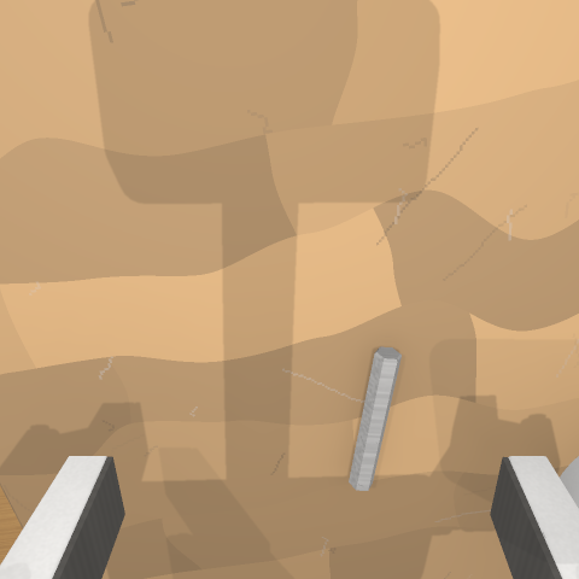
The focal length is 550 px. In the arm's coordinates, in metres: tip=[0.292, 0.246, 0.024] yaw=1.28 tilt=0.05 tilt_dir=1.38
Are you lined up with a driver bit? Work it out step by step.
Driver bit: pixel (374, 417)
Going straight down, the gripper lands at: (302, 404)
Offset right in the picture ≈ 0.017 m
Offset up in the picture ≈ -0.001 m
Picture right, in the arm's axes = (cos(yaw), sin(yaw)) = (cos(1.28), sin(1.28)) = (0.287, 0.958)
Picture up, in the arm's axes = (-sin(yaw), cos(yaw)) = (-0.958, 0.287)
Move = offset right × picture right + offset up × picture up = 0.017 × (0.287, 0.958) + (-0.001) × (-0.958, 0.287) = (0.006, 0.016) m
New position = tip + move = (0.292, 0.246) + (0.006, 0.016) = (0.298, 0.262) m
Length of the move = √(0.006² + 0.016²) = 0.017 m
Lined up (within 0.02 m)? 0.017 < 0.02, so yes
